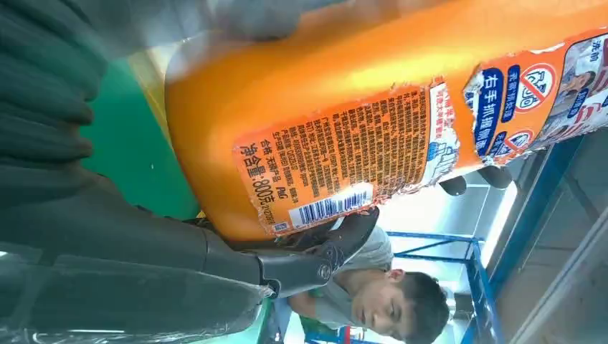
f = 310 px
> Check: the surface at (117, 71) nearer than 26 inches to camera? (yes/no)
Yes.
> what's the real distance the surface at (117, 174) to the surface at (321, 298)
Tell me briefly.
approx 29.9 inches
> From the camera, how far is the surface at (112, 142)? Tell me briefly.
Estimated at 12.8 inches.
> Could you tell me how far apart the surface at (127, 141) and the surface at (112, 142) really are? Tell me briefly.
Estimated: 0.8 inches.
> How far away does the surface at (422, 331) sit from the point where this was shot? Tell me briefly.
28.4 inches.
